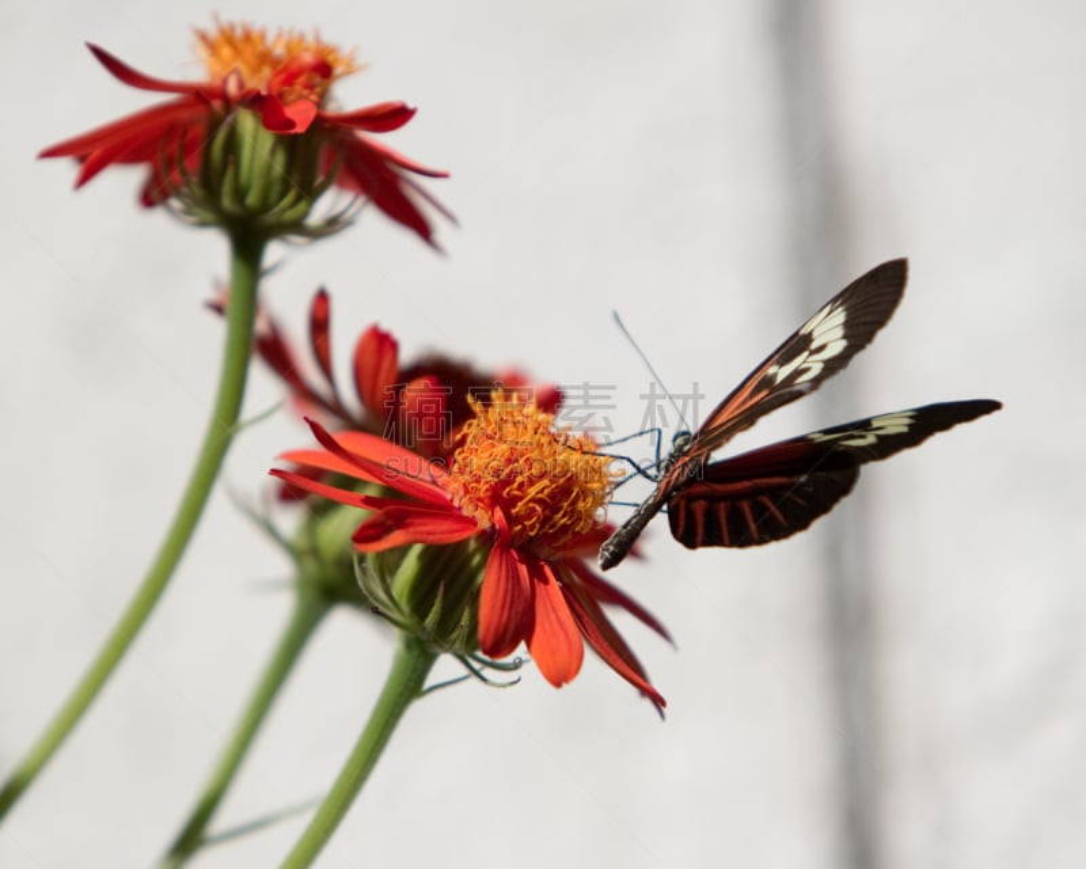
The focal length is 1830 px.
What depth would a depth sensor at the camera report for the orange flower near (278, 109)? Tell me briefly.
About 199 millimeters from the camera.
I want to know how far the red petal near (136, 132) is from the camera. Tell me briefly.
About 212 millimeters from the camera.
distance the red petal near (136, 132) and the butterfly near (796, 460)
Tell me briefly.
About 87 millimeters, straight-line.
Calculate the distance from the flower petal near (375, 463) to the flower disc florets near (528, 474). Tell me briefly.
Roughly 17 millimeters.
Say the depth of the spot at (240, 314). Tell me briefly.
210 millimeters, roughly.
